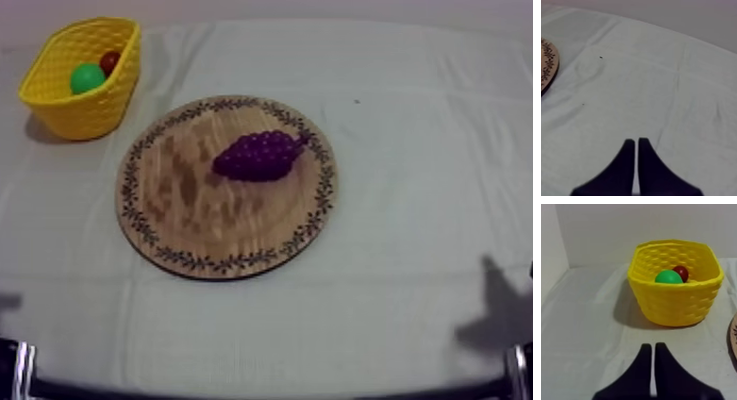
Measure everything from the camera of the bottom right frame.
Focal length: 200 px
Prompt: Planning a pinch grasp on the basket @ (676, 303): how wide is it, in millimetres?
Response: 171 millimetres

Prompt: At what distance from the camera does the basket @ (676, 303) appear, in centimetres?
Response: 35.9 centimetres

